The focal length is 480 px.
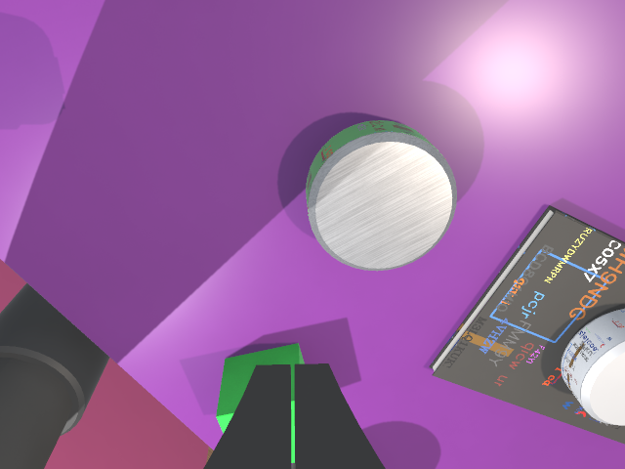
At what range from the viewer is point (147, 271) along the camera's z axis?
318mm

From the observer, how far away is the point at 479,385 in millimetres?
368

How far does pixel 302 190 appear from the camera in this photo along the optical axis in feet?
0.980

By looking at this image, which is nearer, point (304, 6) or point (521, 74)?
point (304, 6)

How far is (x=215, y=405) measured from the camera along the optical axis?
0.375m

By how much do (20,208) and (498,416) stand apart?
15.19 inches

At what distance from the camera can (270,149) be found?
286mm

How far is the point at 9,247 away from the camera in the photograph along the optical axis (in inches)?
12.00

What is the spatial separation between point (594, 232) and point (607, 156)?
0.049 m

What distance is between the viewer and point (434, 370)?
365 millimetres

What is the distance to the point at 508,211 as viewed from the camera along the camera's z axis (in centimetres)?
31.4

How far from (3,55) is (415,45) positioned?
0.724 ft

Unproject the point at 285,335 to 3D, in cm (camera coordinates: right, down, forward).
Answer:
(-1.9, 7.3, 34.8)

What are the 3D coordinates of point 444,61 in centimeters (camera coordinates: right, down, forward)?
(7.4, -9.7, 26.9)

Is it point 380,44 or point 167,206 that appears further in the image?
point 167,206

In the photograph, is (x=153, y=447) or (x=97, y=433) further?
(x=153, y=447)

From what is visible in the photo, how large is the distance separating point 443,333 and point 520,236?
8.9 centimetres
